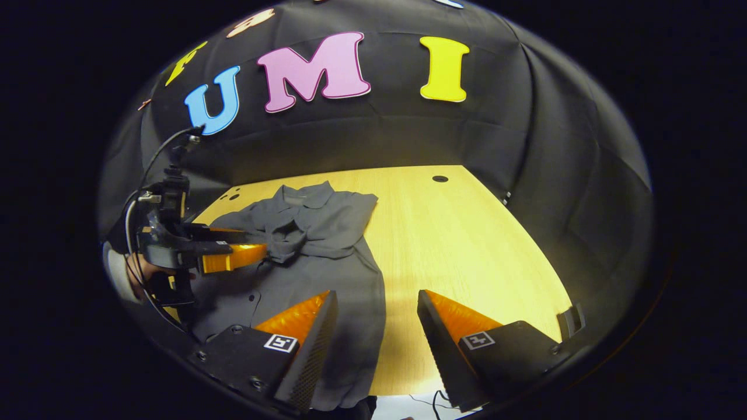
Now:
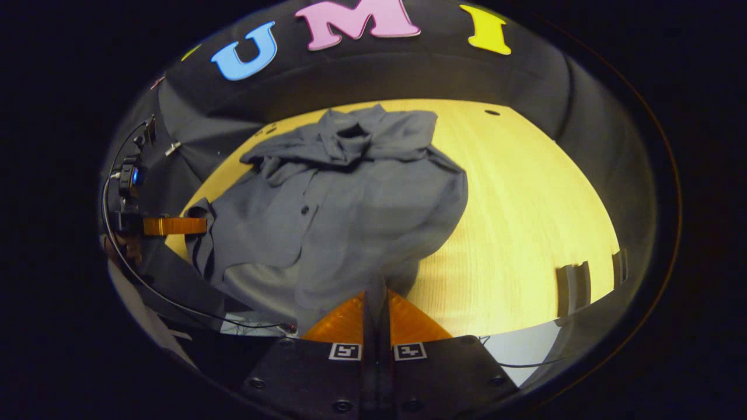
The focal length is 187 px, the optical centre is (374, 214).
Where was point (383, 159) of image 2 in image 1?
[316, 256]
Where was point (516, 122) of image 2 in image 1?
[464, 187]
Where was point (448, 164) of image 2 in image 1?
[369, 264]
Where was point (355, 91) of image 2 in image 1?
[309, 162]
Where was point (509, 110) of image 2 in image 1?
[460, 170]
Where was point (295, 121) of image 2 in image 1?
[256, 189]
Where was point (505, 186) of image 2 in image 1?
[428, 280]
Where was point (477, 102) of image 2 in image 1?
[428, 165]
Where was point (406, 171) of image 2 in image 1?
[335, 269]
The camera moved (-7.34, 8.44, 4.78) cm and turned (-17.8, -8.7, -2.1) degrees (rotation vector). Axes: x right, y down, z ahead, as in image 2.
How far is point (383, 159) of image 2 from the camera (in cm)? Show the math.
Same point in image 1: (316, 256)
Lens distortion: too large to triangulate
Estimated depth ≈ 31.1 cm
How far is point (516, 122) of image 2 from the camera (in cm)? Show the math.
Same point in image 1: (464, 187)
Lens distortion: too large to triangulate
Estimated depth ≈ 39.2 cm
